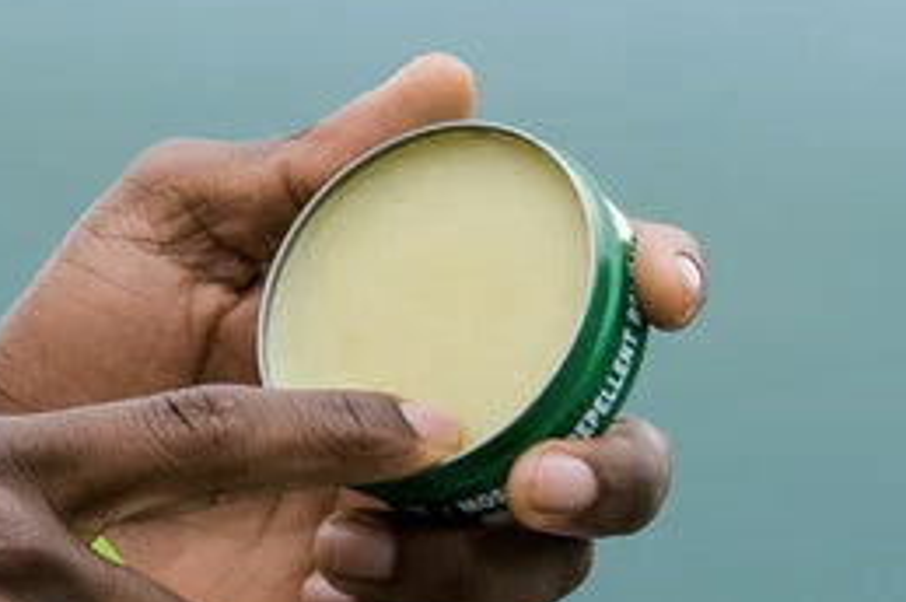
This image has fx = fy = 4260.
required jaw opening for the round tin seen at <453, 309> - 0.069 m
